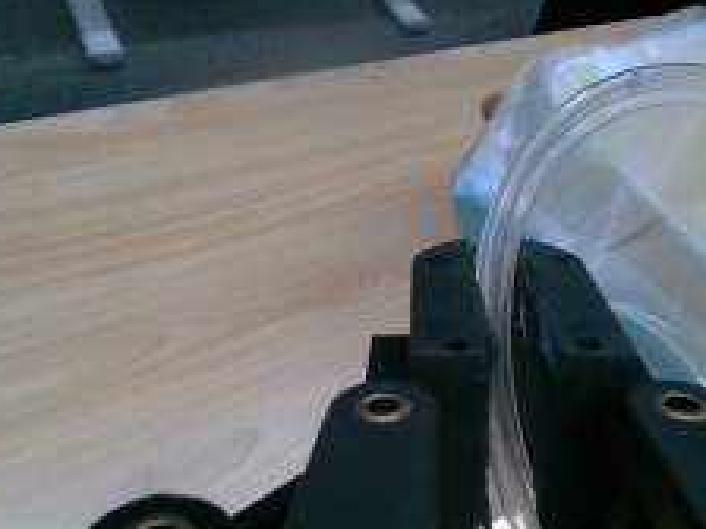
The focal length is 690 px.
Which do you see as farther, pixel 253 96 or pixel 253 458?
pixel 253 96

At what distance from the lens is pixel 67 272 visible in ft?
1.134

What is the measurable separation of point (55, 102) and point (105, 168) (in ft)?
3.731

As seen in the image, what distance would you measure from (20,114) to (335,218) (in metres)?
1.186

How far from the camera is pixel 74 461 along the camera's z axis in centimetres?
28.6

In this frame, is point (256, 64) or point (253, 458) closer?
point (253, 458)

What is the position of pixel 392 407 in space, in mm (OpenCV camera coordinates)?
(4, 15, 73)

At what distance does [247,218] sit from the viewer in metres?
0.383

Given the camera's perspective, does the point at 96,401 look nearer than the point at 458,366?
No

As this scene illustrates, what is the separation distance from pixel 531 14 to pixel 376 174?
1.695 m

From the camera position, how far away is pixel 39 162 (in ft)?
1.283

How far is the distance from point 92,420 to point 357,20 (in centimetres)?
161.3

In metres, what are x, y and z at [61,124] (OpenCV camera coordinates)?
(-0.167, -0.081, 0.413)

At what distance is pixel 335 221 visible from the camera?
1.276 ft

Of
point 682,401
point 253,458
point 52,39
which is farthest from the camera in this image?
point 52,39

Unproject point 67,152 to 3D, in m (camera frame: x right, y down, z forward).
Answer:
(-0.158, -0.063, 0.399)

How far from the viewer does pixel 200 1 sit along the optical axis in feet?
5.607

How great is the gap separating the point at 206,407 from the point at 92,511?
0.059m

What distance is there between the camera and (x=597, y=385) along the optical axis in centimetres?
7.6

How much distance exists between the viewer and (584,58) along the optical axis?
26.1 cm

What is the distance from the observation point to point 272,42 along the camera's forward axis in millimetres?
1632

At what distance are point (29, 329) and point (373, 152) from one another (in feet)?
0.709

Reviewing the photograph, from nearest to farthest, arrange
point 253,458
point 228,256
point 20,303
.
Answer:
point 253,458
point 20,303
point 228,256
